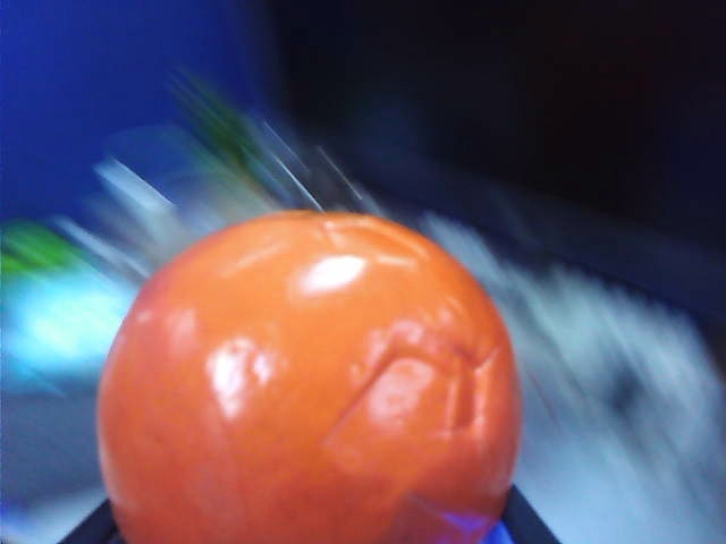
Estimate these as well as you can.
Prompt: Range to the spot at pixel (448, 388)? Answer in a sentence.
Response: It's roughly 72 mm from the lens.

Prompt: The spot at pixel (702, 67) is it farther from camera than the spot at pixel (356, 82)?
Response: No

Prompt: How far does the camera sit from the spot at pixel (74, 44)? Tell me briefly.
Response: 628 mm from the camera.

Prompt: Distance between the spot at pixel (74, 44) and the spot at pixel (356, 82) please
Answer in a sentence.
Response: The distance is about 368 mm.

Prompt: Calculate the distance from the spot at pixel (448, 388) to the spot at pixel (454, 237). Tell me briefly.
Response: About 623 mm, straight-line.

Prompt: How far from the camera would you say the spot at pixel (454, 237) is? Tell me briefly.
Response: Estimated at 684 mm.

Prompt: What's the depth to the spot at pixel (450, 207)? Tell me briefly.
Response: Around 527 mm.

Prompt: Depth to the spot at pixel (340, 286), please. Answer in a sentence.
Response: The camera is 74 mm from the spot at pixel (340, 286).

